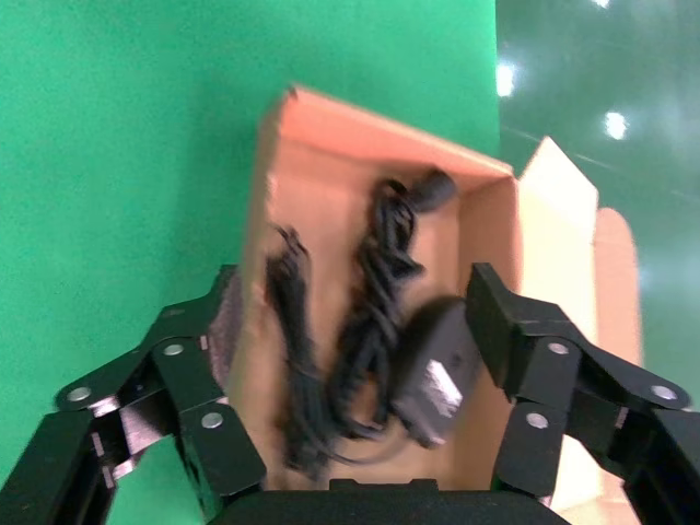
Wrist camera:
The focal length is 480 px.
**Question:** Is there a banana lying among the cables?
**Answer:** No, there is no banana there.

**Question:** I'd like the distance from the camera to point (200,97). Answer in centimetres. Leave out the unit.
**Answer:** 28.5

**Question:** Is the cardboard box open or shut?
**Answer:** The box is open, with its flap folded out to the right.

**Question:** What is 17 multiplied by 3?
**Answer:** It's 51.

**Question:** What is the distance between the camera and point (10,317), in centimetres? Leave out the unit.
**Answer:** 21.6

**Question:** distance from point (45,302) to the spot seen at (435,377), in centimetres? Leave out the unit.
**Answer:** 22.5

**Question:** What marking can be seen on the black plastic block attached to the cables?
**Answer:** It has a pale, whitish label that is too blurry to read.

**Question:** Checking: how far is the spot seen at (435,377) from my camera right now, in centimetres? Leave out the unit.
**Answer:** 30.6

